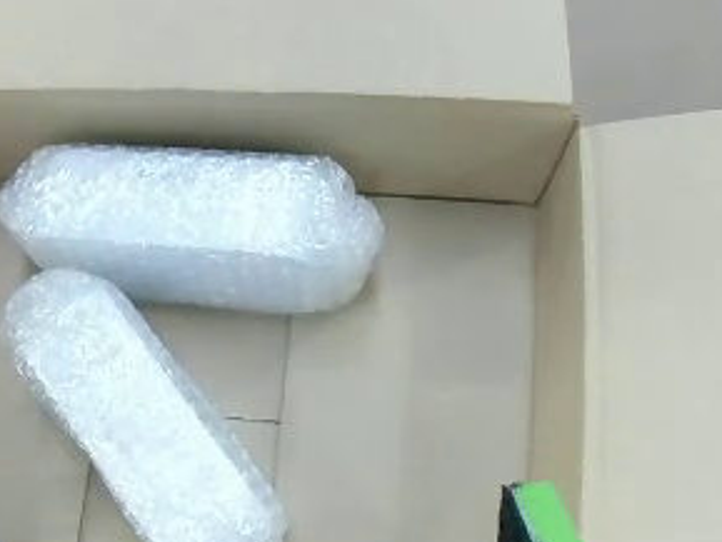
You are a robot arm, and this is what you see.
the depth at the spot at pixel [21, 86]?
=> 0.38 meters
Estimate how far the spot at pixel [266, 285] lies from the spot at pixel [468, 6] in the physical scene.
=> 0.16 meters
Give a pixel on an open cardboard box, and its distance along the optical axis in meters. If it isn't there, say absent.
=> [470, 61], 0.38 meters
